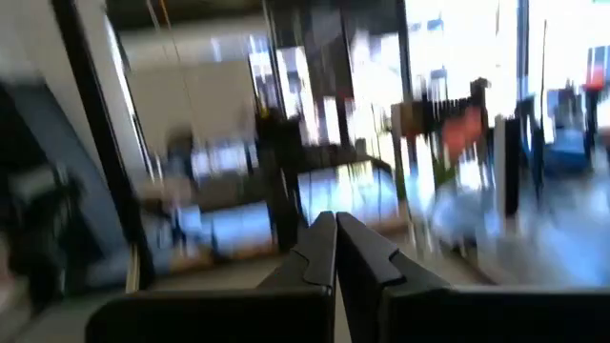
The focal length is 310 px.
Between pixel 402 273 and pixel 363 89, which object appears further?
pixel 363 89

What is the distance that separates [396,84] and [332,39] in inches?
32.38

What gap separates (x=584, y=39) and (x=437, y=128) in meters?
2.26

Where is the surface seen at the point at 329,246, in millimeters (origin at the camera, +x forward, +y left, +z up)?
(77, -5, -18)

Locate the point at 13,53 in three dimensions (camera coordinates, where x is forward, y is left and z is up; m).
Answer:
(2.669, 2.572, 1.025)

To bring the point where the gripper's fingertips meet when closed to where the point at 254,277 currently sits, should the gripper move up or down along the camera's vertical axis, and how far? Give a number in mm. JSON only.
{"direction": "down", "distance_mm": 252}

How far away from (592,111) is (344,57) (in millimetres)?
2733

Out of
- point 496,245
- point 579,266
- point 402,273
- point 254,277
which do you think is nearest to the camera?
point 402,273

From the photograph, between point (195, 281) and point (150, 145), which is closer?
point (195, 281)

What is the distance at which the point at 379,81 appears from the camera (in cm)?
329.0

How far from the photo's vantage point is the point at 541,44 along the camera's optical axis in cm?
328.1

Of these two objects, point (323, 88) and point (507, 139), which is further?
point (323, 88)

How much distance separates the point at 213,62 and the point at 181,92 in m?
0.45

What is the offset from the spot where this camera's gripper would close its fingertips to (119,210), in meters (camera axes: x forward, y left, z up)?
(0.587, 0.443, -0.067)

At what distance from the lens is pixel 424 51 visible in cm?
327.0

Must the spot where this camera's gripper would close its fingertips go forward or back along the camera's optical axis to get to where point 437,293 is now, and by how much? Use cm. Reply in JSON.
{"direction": "back", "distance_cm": 6.8}

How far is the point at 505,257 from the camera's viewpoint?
7.339 feet

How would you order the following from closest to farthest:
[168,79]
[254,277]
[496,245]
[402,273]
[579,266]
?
[402,273] → [254,277] → [579,266] → [496,245] → [168,79]

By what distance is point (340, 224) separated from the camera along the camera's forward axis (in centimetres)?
9.3

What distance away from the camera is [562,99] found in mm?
3327

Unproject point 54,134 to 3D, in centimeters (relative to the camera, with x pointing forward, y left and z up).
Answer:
(266.2, 222.0, 32.4)

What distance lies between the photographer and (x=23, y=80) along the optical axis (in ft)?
8.79

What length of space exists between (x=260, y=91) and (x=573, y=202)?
126.74 inches

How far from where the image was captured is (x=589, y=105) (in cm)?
331.1

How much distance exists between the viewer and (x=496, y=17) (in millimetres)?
3275

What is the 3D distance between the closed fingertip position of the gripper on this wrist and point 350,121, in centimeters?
288.5

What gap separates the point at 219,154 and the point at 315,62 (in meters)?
1.36
